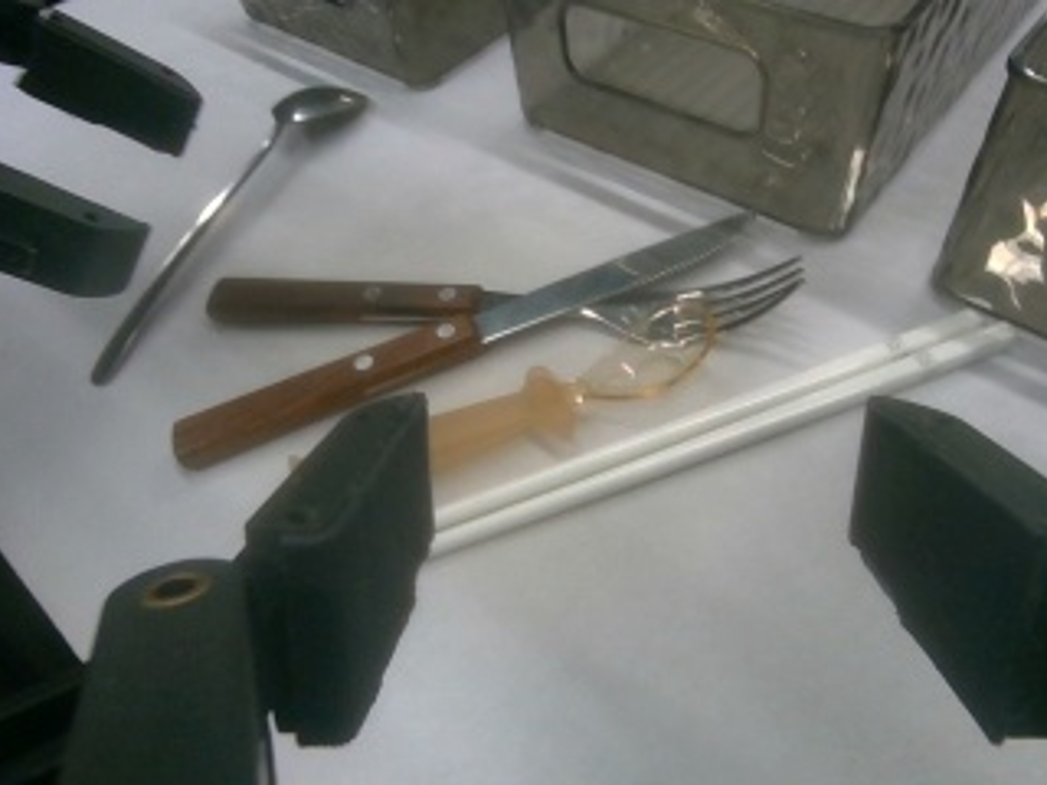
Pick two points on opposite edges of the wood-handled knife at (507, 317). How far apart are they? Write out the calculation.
True size ≈ 19.9 cm
Opposite edges: (174, 451), (748, 221)
Size in the image = √((748 - 174)² + (451 - 221)²) = 618 px
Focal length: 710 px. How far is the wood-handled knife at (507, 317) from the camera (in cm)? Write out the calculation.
Distance from the camera = focal length · true size / size in the image = 710 · 19.9 / 618 = 22.9 cm
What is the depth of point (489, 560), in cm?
19.1
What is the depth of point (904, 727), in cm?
15.8
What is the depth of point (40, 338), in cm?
25.9
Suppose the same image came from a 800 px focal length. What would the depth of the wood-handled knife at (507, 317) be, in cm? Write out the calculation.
Distance from the camera = focal length · true size / size in the image = 800 · 19.9 / 618 = 25.8 cm
